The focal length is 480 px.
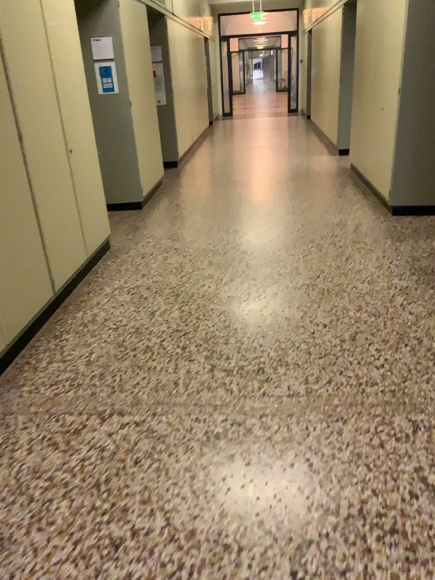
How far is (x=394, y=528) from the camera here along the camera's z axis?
5.28 ft

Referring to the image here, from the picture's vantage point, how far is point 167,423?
2154 millimetres

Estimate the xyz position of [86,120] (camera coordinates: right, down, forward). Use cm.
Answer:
(-105, -132, 386)

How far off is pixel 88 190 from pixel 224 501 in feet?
9.03

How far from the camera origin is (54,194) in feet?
10.4

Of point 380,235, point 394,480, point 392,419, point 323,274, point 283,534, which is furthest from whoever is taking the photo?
point 380,235

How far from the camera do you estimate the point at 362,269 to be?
3598mm

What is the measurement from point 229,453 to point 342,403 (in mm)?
602

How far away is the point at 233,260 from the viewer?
12.9ft

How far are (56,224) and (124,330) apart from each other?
87cm

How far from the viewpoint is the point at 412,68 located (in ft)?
13.8

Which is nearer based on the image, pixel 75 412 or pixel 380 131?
pixel 75 412

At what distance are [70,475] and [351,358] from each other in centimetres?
150

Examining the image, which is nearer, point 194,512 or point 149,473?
point 194,512

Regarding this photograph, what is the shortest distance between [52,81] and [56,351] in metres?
1.78

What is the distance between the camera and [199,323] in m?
2.99

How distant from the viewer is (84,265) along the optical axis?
3.73 meters

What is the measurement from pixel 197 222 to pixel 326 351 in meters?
2.69

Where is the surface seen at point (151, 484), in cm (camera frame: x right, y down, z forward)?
(-25, 77, 183)

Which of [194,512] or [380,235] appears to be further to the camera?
[380,235]

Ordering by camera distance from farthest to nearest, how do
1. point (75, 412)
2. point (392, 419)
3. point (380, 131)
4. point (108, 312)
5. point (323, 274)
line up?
point (380, 131), point (323, 274), point (108, 312), point (75, 412), point (392, 419)

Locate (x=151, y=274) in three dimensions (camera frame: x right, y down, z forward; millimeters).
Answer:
(-509, -75, 3775)

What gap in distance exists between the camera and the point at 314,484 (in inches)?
70.6
